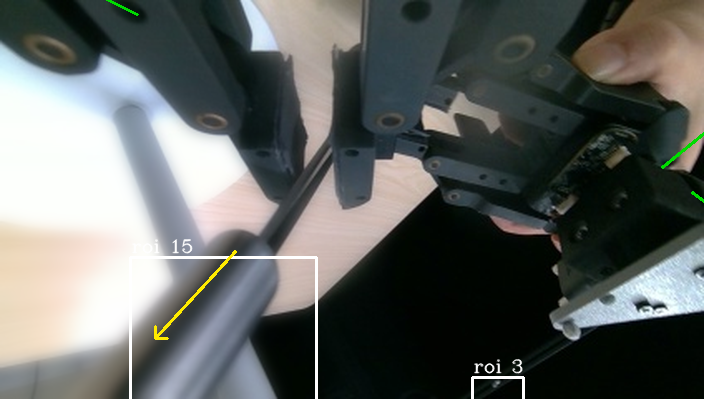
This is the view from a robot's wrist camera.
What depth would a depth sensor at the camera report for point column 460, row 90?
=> In this image, the depth of point column 460, row 90 is roughly 13.2 centimetres.
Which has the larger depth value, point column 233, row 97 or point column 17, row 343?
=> Of point column 233, row 97 and point column 17, row 343, the more distant from the viewpoint is point column 17, row 343.
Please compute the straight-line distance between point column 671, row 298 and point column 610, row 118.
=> The actual distance between point column 671, row 298 and point column 610, row 118 is close to 6.8 centimetres.
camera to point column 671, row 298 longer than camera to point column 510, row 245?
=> nope
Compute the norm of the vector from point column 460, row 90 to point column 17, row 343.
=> The segment joining point column 460, row 90 and point column 17, row 343 has a length of 45.1 centimetres.
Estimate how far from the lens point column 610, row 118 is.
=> Relative to the camera, point column 610, row 118 sits at a depth of 13.8 centimetres.
